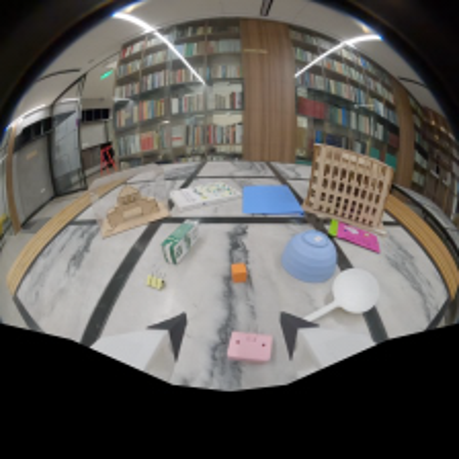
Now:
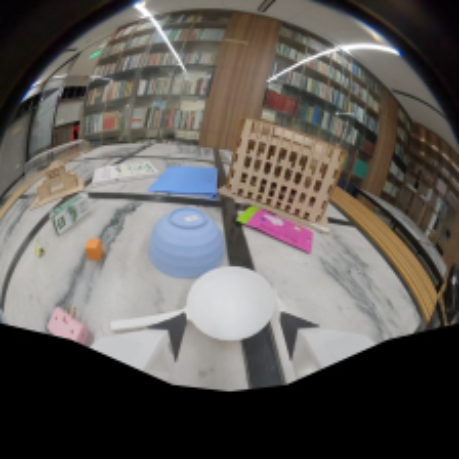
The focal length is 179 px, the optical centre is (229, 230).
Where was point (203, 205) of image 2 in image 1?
[299, 223]
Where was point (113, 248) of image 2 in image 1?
[252, 269]
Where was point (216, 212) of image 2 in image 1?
[310, 228]
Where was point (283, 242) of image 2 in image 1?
[361, 247]
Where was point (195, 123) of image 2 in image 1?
[237, 137]
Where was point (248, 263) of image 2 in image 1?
[349, 265]
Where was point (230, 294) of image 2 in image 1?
[354, 286]
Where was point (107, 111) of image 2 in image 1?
[142, 132]
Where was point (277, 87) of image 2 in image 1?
[303, 92]
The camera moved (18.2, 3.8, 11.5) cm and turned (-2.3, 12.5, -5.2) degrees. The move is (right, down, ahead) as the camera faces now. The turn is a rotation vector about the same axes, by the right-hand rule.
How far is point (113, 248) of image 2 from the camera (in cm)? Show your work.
Same point in image 1: (252, 269)
Lens distortion: too large to triangulate
Estimated depth: about 29.5 cm
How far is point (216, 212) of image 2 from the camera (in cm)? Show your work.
Same point in image 1: (310, 228)
Lens distortion: too large to triangulate
Estimated depth: about 49.2 cm
